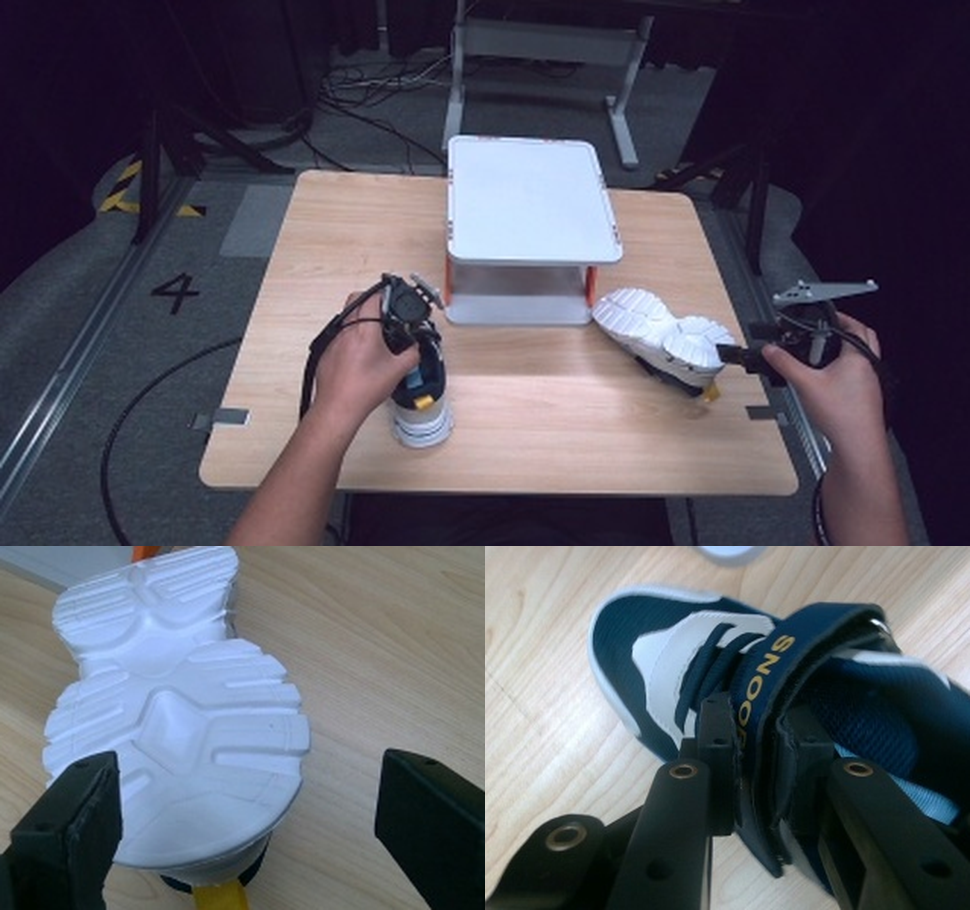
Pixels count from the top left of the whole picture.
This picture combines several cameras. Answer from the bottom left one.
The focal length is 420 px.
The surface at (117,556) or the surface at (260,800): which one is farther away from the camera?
the surface at (117,556)
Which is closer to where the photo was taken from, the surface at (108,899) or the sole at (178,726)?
the sole at (178,726)
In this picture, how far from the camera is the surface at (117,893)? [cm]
21.6 centimeters
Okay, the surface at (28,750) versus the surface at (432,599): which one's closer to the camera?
the surface at (28,750)
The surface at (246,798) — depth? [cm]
11.8 centimeters
